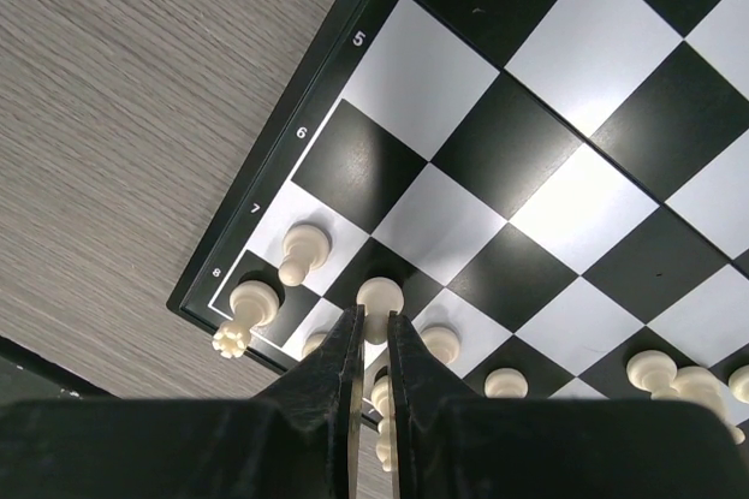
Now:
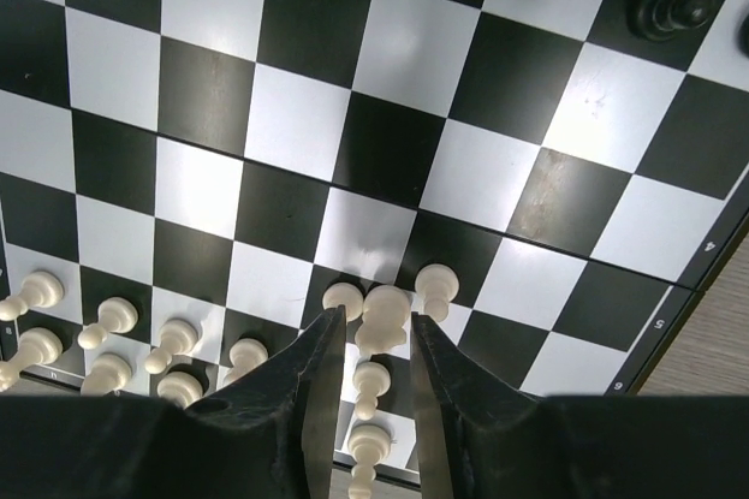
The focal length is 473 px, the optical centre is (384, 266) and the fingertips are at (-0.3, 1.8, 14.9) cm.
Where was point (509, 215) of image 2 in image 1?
out of view
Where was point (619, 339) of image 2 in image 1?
out of view
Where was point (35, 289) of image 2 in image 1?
[314, 249]
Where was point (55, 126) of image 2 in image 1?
[466, 81]
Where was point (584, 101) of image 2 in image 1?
out of view
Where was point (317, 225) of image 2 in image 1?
[683, 292]
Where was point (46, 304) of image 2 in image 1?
[311, 268]
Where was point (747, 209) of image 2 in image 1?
out of view
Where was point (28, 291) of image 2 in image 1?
[308, 251]
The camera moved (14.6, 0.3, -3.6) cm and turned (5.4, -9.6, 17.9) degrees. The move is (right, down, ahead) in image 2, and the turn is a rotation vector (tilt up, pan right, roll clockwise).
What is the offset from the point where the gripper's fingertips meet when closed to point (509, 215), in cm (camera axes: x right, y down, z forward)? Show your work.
In image 1: out of view, so can't triangulate
Depth by eye ≈ 16.1 cm
Right of the camera = (x − centre x) × depth ÷ focal length = (509 − 384) × 16.1 ÷ 473 = 4.3 cm
Down from the camera = (y − centre y) × depth ÷ focal length = (215 − 266) × 16.1 ÷ 473 = -1.7 cm
From the fingertips = (right, down, depth) − fingertips = (4.3, -1.7, 16.1) − (-0.3, 1.8, 14.9) = (4.6, -3.5, 1.2) cm
If I closed now, would that point be between the fingertips? no
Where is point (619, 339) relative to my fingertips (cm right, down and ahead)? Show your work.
In image 1: out of view, so can't triangulate
Depth by eye ≈ 17.9 cm
Right of the camera = (x − centre x) × depth ÷ focal length = (619 − 384) × 17.9 ÷ 473 = 8.9 cm
Down from the camera = (y − centre y) × depth ÷ focal length = (339 − 266) × 17.9 ÷ 473 = 2.8 cm
From the fingertips = (right, down, depth) − fingertips = (8.9, 2.8, 17.9) − (-0.3, 1.8, 14.9) = (9.2, 1.0, 3.0) cm
If I closed now, would that point be between the fingertips? no
